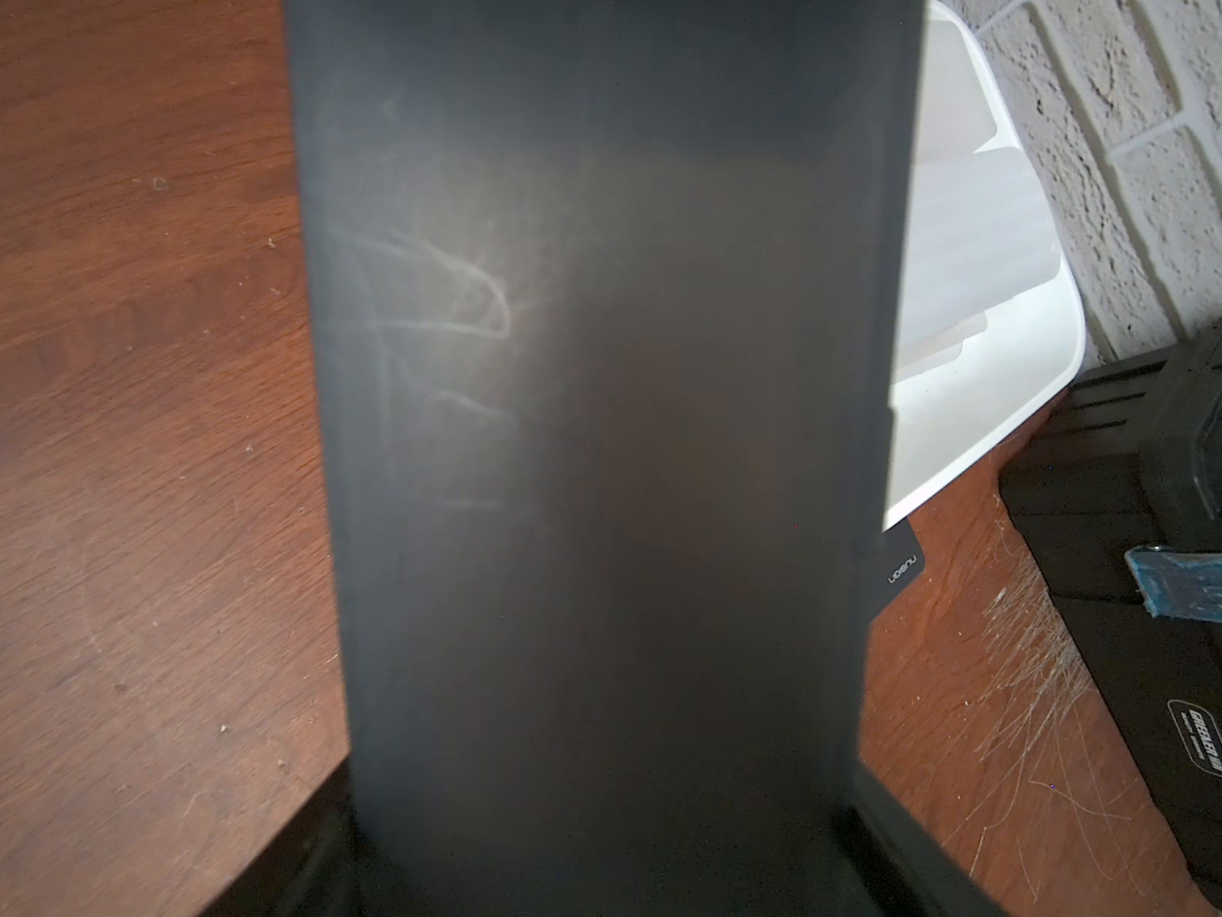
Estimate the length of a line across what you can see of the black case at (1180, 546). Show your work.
Physical span ≈ 37.1 cm
Edge pixels: (1180, 345), (1180, 844)
Span in the image = 844 − 345 = 499 px
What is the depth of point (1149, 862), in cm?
41.3
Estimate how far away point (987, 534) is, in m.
0.39
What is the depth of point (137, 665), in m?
0.19
